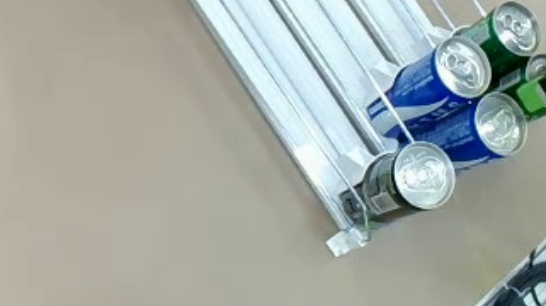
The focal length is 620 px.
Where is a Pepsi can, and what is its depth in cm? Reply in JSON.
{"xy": [432, 87], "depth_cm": 48.3}
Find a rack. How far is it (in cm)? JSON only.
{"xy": [312, 14], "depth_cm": 59.5}
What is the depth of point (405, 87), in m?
0.519
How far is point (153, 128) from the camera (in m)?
0.521
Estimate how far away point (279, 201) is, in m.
0.548
